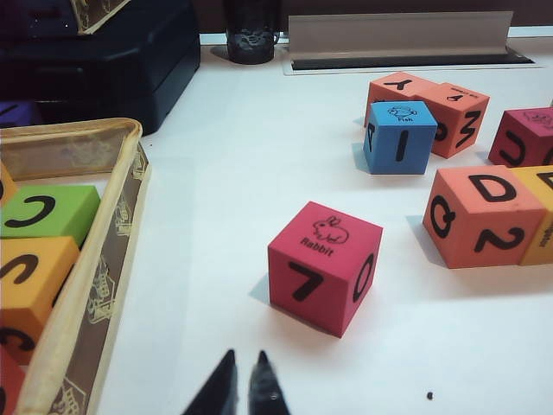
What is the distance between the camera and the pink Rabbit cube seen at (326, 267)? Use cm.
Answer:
20.9 cm from the camera.
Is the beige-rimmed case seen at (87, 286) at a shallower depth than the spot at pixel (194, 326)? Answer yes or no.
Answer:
yes
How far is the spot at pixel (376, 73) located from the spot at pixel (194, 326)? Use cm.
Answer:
Approximately 47.4 cm.
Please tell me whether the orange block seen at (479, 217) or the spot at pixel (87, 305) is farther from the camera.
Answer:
I think the orange block seen at (479, 217).
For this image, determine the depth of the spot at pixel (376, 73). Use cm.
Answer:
That's 57.9 cm.
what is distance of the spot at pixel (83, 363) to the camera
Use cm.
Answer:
Roughly 19.7 cm from the viewpoint.
